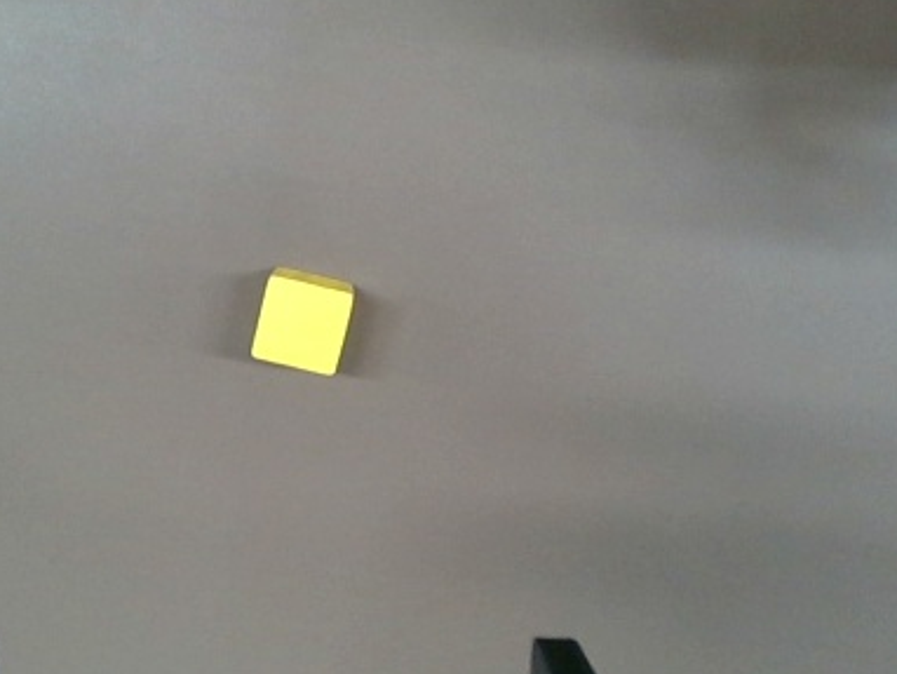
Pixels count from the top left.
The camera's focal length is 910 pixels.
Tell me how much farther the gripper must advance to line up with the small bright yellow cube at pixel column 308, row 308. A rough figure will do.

361 millimeters

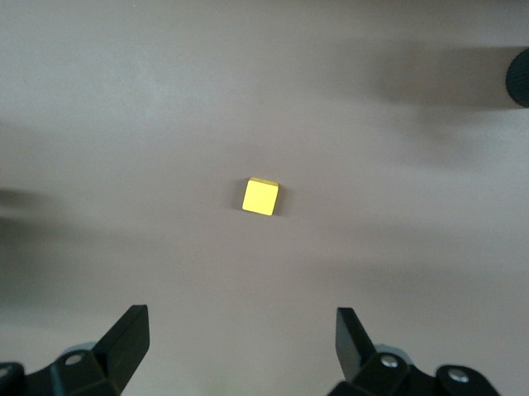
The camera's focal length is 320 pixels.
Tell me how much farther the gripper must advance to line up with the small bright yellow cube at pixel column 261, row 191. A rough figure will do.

358 millimeters

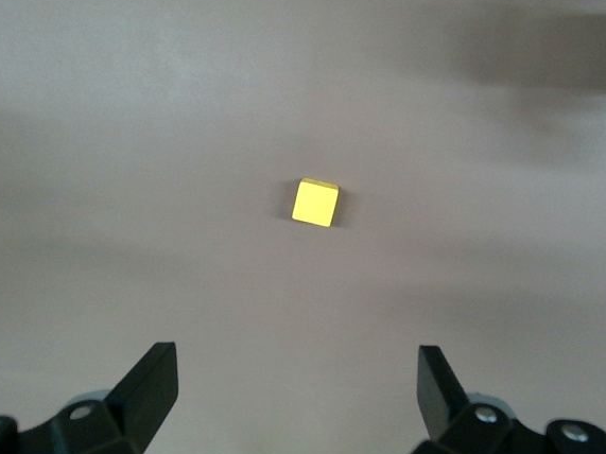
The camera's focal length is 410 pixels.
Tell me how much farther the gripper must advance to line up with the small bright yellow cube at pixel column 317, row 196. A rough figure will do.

361 millimeters

